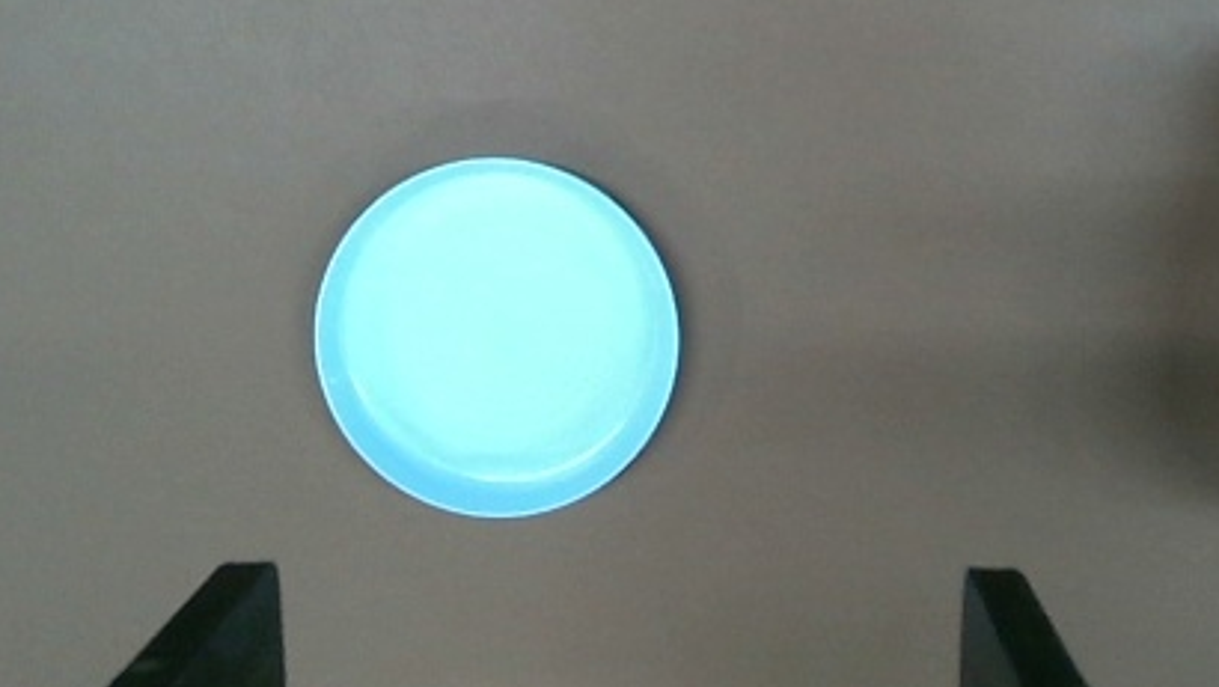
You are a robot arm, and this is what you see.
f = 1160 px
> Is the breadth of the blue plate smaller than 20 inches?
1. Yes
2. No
1
